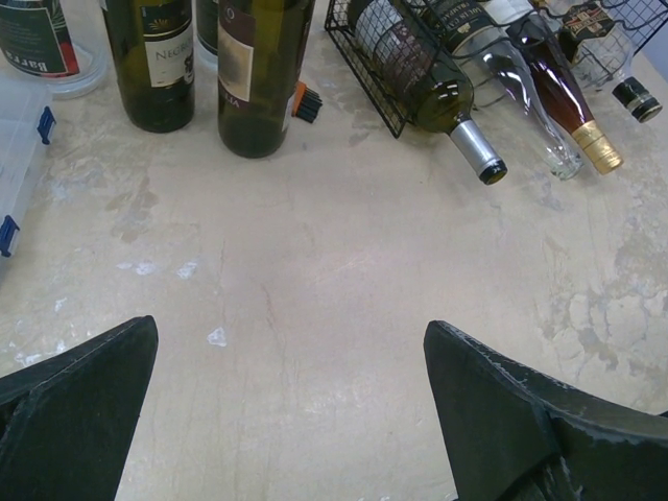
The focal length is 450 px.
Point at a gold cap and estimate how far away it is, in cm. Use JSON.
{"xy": [594, 143], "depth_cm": 53.9}
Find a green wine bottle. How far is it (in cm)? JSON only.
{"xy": [262, 25], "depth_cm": 34.0}
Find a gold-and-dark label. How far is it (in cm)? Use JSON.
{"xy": [588, 23], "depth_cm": 59.2}
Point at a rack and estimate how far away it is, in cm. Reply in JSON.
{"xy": [640, 26], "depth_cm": 58.9}
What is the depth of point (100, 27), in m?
0.525
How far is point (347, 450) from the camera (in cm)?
36.8
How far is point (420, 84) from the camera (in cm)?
49.0
